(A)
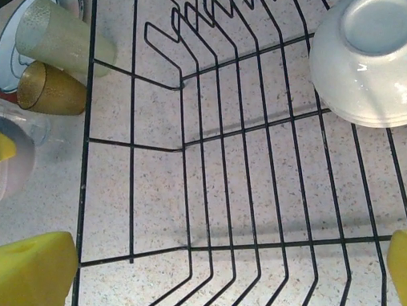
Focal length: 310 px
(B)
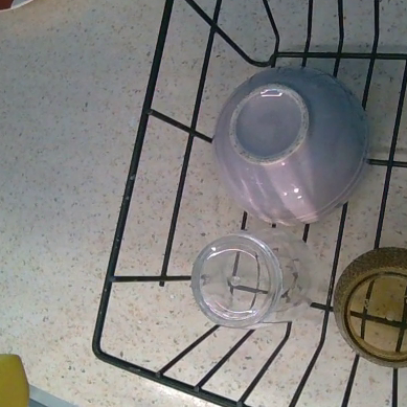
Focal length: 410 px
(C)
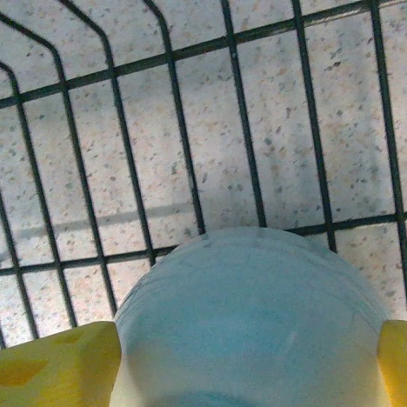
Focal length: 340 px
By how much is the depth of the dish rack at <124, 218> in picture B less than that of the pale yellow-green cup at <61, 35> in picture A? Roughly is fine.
141 mm.
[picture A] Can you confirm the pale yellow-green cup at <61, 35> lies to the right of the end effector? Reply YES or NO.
NO.
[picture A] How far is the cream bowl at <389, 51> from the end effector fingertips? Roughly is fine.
About 170 mm.
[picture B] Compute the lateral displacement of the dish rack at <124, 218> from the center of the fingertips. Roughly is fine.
65 mm left.
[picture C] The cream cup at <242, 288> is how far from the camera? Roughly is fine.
About 97 mm.
